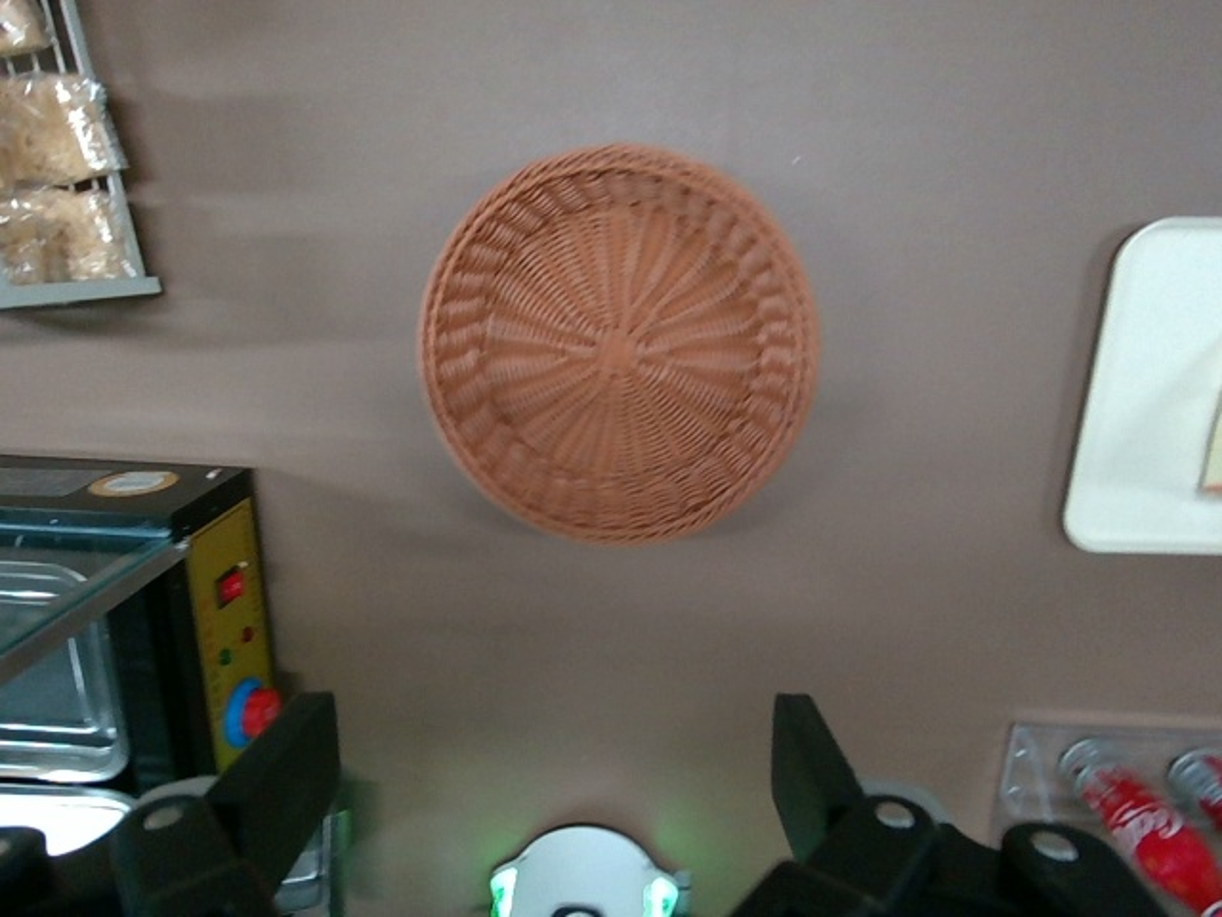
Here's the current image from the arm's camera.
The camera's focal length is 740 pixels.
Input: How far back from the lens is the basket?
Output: 58.2 centimeters
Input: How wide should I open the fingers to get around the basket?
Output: 29.2 centimeters
